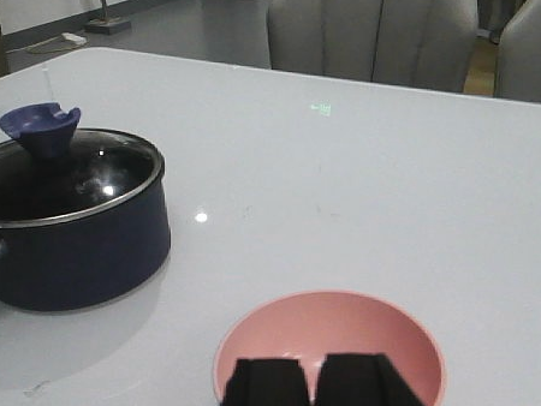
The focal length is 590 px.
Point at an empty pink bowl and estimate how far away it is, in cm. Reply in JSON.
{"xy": [332, 339], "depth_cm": 40.4}
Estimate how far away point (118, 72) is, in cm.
100.3
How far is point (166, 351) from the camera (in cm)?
43.8
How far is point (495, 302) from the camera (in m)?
0.479
